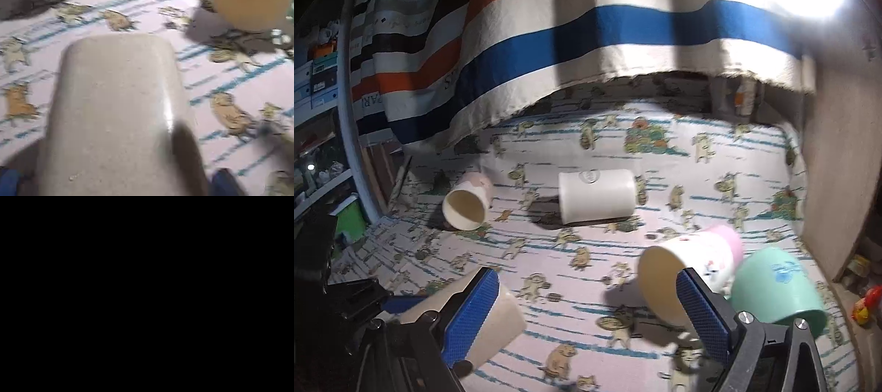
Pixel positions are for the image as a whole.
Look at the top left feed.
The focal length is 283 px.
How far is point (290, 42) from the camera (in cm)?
23.6
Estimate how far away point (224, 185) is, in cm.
9.4
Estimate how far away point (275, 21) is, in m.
0.221
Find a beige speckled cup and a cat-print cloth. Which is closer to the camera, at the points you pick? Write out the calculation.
Beige speckled cup: pixel (119, 150), depth ~ 9.4 cm
Cat-print cloth: pixel (273, 118), depth ~ 17.5 cm
Compare the depths: 9.4 < 17.5
Answer: beige speckled cup
